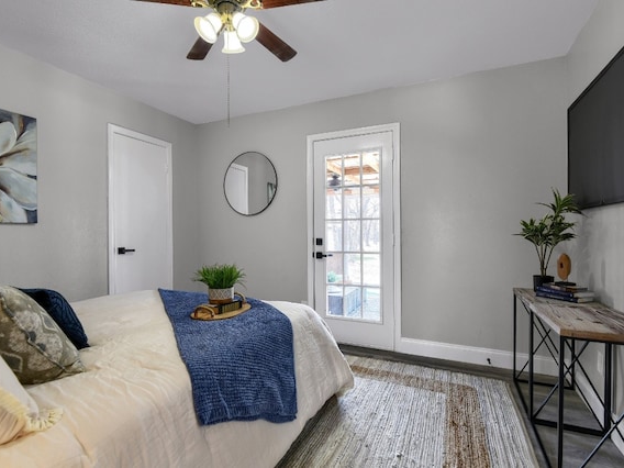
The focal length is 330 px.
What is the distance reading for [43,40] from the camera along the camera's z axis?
2301 millimetres

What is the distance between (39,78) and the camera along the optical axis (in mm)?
2561

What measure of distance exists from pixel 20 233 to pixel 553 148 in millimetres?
4117

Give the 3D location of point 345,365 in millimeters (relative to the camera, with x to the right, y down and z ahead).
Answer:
(217, 851, 2151)

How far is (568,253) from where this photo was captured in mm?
2535

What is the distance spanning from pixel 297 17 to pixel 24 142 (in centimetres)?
219

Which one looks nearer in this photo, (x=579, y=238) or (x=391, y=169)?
(x=579, y=238)

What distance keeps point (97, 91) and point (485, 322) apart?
3.97 m

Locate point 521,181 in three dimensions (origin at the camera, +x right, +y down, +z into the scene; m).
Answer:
(1.70, -0.42, 2.71)

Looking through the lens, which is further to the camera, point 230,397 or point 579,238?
point 579,238

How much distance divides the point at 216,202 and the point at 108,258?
135cm

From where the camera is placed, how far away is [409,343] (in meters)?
3.07

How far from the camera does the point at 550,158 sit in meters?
2.63

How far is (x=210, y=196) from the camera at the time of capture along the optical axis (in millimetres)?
4070

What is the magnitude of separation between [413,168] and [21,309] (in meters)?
2.87

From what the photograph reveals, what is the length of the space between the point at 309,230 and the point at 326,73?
58.9 inches

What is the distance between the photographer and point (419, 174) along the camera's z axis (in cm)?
305

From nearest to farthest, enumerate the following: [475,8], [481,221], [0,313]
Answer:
1. [0,313]
2. [475,8]
3. [481,221]

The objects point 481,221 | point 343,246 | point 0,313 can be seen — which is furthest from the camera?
point 343,246

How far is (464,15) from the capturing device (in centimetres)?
213

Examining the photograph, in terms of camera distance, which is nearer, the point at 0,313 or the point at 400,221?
the point at 0,313

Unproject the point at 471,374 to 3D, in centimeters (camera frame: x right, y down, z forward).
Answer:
(127, 111, 265)

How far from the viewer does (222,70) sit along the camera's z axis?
281 cm
